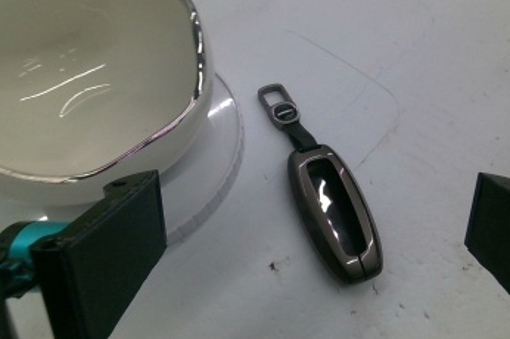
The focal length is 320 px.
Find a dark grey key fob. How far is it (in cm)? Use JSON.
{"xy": [329, 199], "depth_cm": 18.9}
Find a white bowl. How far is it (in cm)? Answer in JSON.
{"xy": [93, 71], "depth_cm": 21.2}
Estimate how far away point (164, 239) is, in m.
0.10
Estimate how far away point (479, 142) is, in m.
0.24
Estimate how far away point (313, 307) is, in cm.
17.5
